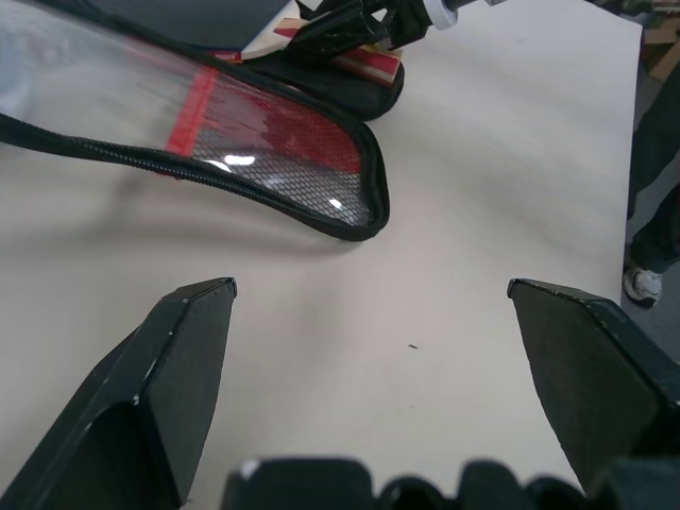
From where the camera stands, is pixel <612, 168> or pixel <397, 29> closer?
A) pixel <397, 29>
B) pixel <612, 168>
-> A
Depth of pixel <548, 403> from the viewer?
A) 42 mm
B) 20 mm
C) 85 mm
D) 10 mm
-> C
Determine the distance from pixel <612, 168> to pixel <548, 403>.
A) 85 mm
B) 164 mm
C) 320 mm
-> C
